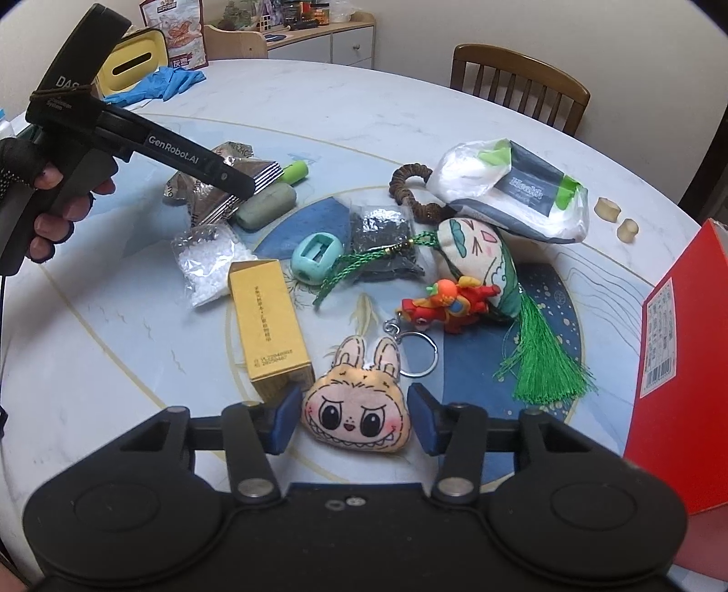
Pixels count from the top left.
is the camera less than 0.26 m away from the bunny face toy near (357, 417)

Yes

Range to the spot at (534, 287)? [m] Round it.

About 0.23 m

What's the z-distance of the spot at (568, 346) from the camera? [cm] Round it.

About 20 cm

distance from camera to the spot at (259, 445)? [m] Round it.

About 0.07 m

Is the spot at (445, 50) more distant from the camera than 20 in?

Yes

